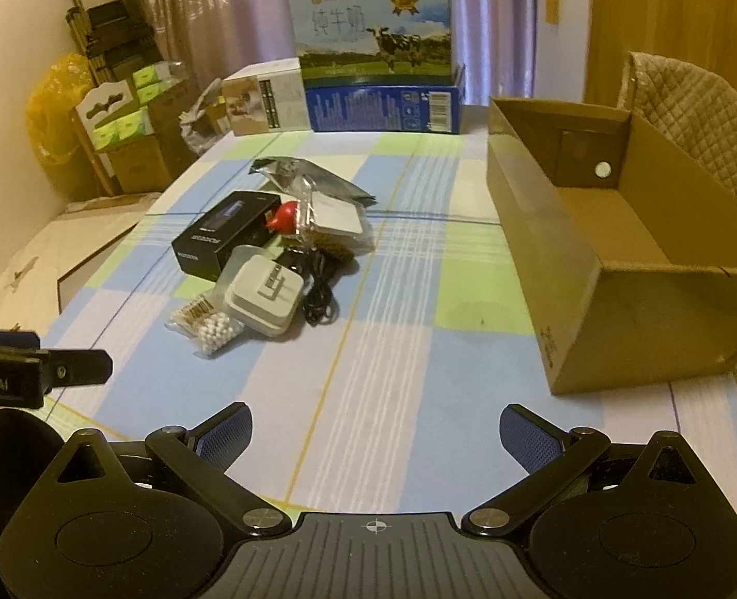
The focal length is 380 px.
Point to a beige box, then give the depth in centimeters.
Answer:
(266, 102), 67.6 centimeters

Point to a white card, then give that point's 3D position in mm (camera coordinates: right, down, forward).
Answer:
[333, 220], at (-37, -83, 405)

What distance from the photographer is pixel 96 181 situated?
1288 mm

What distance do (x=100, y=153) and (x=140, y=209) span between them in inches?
14.50

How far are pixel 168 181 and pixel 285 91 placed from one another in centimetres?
79.6

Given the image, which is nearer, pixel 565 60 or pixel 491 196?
pixel 491 196

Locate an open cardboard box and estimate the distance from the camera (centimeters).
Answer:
[583, 246], 20.3 centimeters

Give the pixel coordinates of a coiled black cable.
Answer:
(320, 288)

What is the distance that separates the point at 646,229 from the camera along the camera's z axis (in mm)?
407

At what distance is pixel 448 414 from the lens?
0.275 m

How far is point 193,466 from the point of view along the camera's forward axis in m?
0.071

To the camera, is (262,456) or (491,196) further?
(491,196)

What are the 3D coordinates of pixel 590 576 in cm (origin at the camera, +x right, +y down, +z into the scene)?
(3.1, 3.9, 3.7)

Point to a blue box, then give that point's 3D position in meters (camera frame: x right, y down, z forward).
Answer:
(382,107), at (0.024, -0.342, 0.630)

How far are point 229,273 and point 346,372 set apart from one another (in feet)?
0.536

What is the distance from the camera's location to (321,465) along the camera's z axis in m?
0.256

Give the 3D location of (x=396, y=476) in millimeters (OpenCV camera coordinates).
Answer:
(19, 120, 245)

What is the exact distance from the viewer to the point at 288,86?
644 mm

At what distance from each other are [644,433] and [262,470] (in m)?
0.295

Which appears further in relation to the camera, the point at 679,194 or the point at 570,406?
the point at 679,194

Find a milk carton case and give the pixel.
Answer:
[377,34]

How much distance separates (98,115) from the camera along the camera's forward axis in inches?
45.49

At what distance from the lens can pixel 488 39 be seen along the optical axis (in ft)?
4.035
